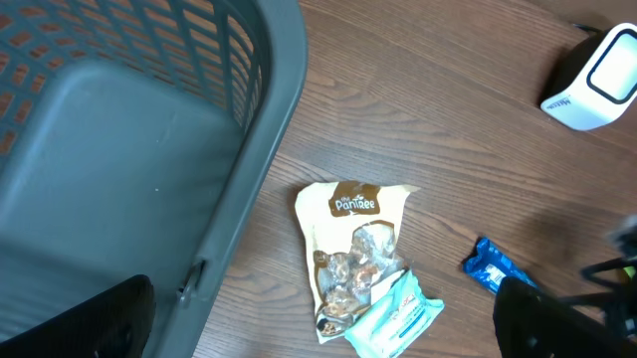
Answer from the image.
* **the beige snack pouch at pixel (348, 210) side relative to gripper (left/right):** right
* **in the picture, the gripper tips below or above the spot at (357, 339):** above
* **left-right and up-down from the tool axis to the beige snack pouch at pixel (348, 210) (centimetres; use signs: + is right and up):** (4, -14)
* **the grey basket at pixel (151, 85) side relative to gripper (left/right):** left
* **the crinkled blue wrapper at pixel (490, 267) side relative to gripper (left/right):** right
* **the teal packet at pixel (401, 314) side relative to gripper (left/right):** right
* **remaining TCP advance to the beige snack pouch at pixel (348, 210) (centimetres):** 27
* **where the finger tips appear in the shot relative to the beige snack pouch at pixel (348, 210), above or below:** below
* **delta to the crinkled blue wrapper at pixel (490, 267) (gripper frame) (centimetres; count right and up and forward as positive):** (24, -24, 28)
